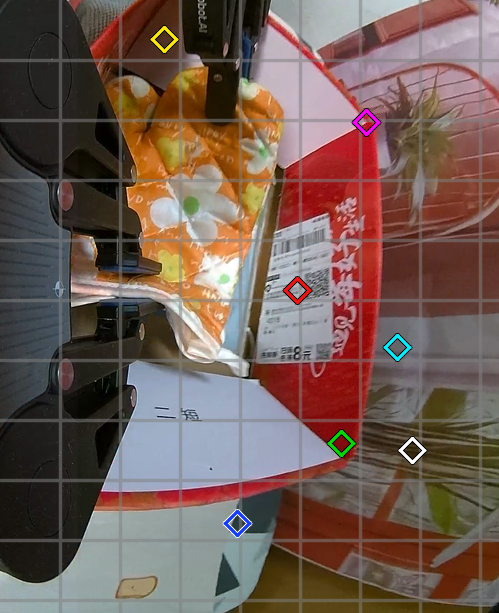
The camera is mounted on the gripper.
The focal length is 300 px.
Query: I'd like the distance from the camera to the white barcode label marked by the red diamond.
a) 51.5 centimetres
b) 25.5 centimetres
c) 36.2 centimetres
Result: b) 25.5 centimetres
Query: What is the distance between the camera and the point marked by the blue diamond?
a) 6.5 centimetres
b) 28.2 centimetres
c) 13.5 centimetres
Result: b) 28.2 centimetres
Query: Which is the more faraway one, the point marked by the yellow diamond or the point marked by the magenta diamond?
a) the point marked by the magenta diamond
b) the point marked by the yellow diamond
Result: a) the point marked by the magenta diamond
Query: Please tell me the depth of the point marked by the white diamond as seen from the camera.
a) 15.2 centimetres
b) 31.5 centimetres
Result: b) 31.5 centimetres
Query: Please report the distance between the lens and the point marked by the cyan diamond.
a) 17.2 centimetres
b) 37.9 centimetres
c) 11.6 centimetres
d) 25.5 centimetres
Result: b) 37.9 centimetres
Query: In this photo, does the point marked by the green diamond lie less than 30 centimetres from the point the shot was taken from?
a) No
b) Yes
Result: b) Yes
